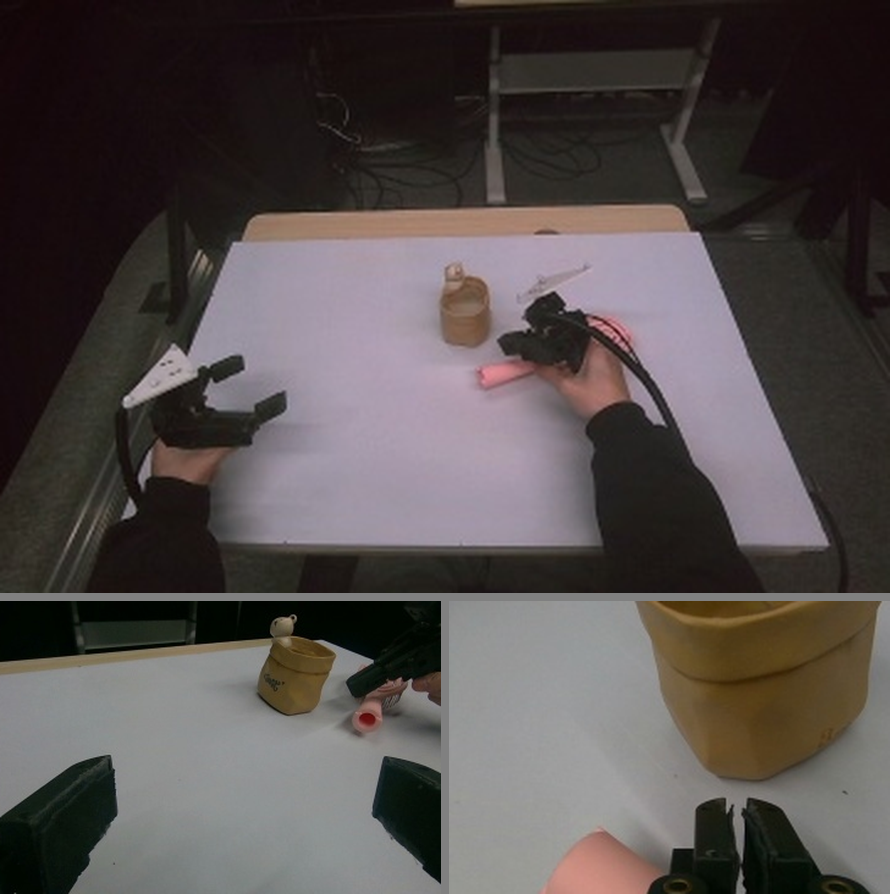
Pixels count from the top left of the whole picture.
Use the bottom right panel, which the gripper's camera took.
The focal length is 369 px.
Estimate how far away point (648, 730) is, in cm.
17.7
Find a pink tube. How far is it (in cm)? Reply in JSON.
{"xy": [595, 881], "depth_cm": 11.0}
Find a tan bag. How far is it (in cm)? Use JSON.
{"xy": [758, 692], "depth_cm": 11.1}
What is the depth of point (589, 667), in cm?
20.3
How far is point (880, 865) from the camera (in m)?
0.132
